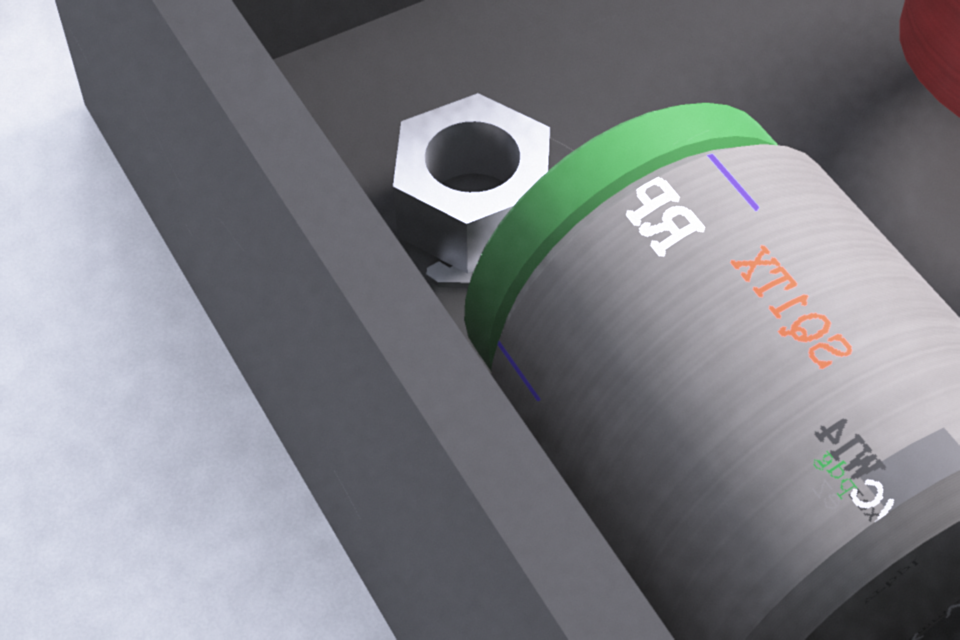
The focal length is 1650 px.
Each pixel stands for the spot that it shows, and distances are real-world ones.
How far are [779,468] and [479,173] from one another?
171mm

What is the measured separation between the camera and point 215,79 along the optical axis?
0.31 metres

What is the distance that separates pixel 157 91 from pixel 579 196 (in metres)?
0.10

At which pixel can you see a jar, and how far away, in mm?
(733,381), 305 mm

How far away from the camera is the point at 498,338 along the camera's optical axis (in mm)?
354

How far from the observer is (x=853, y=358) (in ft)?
0.99

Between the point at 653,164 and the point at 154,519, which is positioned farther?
the point at 154,519

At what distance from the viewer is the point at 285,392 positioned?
0.37 m

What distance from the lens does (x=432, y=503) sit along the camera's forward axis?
28.2 centimetres

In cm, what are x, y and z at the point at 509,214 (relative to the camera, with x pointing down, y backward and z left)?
(-2.2, -34.5, -0.6)

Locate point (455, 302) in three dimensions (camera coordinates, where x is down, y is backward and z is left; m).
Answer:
(-0.004, -0.422, 0.006)

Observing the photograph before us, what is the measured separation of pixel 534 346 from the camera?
1.097ft

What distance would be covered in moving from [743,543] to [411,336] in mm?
74

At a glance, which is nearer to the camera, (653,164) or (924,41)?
(653,164)

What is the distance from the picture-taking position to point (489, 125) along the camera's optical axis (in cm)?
42.9

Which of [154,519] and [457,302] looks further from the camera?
[457,302]

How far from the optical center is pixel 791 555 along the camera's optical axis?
0.29 meters

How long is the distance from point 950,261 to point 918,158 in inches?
1.41
